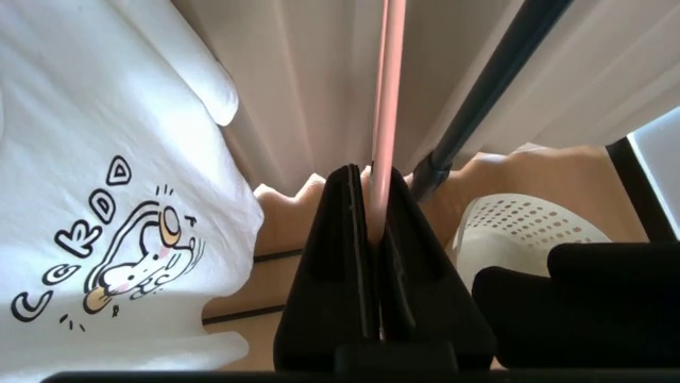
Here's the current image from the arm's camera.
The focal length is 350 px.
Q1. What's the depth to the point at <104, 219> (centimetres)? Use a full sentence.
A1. The point at <104, 219> lies at roughly 33.5 cm from the camera.

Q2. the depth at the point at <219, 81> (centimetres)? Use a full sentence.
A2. The camera sees the point at <219, 81> at a depth of 47.9 cm.

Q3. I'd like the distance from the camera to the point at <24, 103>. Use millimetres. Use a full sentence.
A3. The camera sees the point at <24, 103> at a depth of 249 mm.

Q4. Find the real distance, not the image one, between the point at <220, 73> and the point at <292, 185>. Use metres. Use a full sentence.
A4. Measured in 3D, the distance from the point at <220, 73> to the point at <292, 185> is 0.556 m.

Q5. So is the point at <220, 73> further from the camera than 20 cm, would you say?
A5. Yep

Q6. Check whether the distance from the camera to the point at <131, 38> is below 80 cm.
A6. Yep

